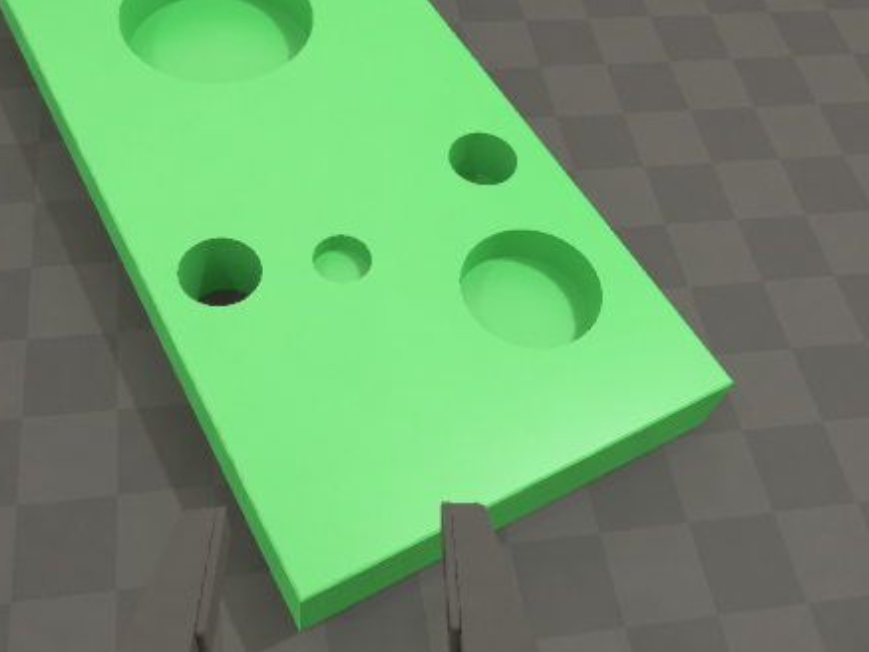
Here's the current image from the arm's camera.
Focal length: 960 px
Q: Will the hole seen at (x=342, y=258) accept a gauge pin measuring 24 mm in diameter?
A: Nope.
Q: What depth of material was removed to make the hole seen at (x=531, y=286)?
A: Roughly 11 mm.
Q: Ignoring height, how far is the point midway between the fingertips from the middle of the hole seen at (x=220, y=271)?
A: Roughly 78 mm.
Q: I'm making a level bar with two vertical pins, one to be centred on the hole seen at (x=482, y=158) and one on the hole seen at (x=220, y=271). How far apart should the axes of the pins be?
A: Roughly 70 mm.
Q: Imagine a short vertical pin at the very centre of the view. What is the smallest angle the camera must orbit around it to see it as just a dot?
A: Roughly 33 deg.
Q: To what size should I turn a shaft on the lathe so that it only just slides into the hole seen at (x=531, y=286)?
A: Roughly 32 mm.
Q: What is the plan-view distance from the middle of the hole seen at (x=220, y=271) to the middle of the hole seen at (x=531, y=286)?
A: Roughly 69 mm.
